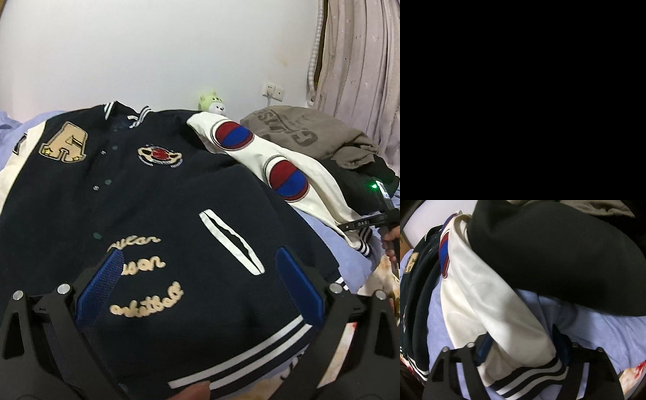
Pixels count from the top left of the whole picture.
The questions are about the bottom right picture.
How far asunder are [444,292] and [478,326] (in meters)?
0.08

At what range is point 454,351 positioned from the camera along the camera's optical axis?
6.2cm

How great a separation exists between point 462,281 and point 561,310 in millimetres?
108

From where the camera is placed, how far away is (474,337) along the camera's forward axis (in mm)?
94

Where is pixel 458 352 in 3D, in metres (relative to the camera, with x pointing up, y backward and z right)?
(-0.046, -0.063, -0.059)

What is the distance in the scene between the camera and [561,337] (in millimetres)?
90

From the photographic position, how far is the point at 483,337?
0.08 m

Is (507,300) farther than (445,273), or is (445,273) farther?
(445,273)

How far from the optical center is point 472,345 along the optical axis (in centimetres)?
7.4

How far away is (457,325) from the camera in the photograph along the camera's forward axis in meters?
0.10

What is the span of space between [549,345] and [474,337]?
0.08m

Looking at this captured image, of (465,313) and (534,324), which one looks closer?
(534,324)

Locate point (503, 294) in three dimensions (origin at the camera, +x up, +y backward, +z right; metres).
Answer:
(0.007, -0.077, -0.016)

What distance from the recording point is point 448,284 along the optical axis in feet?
0.37

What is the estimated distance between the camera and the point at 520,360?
0.08 meters

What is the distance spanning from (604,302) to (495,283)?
0.10 m

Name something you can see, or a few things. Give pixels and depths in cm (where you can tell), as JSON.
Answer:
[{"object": "striped knit cuff", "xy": [529, 377]}, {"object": "glossy cream sleeve", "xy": [485, 298], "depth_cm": 7.5}]
